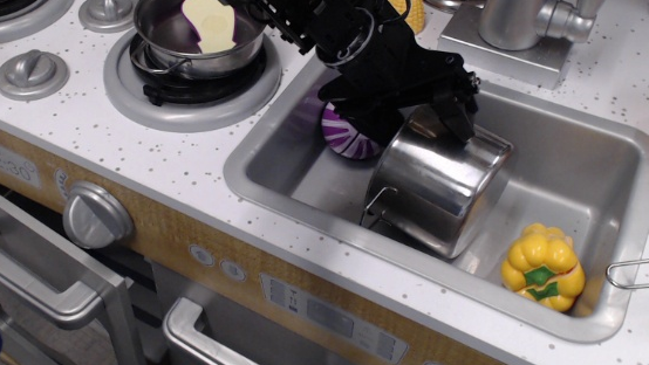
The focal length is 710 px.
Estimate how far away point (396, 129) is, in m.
0.493
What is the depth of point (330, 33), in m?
0.393
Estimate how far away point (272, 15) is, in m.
0.371
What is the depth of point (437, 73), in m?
0.413
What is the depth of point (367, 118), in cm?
46.6
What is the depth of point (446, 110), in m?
0.429
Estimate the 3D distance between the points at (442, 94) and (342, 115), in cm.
7.2
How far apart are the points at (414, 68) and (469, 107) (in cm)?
5.5
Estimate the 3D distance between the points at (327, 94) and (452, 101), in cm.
8.4
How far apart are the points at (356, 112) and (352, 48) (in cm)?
7.3
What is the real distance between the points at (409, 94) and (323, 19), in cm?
9.0
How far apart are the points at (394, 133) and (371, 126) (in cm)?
2.8
